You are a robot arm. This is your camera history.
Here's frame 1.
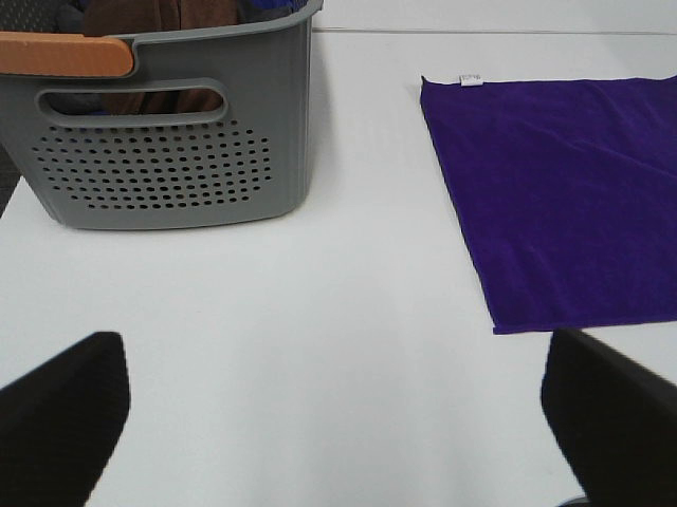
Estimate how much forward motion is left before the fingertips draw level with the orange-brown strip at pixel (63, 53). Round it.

22 cm

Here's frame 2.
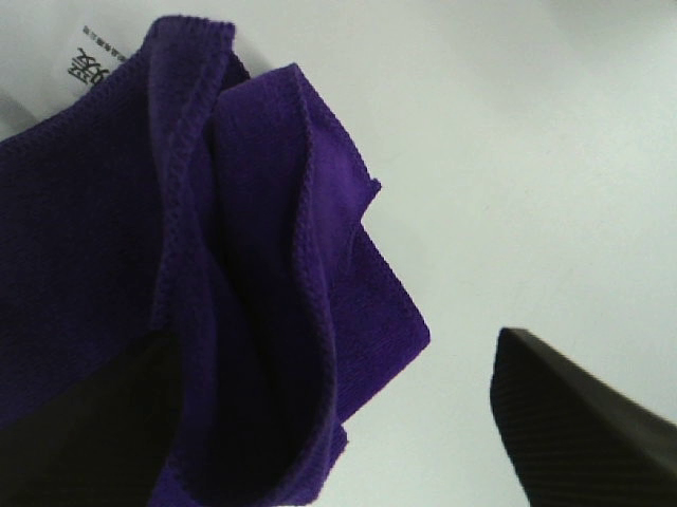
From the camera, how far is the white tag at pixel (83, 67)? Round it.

18 cm

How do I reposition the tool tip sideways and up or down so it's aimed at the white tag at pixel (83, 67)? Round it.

left 8 cm, up 6 cm

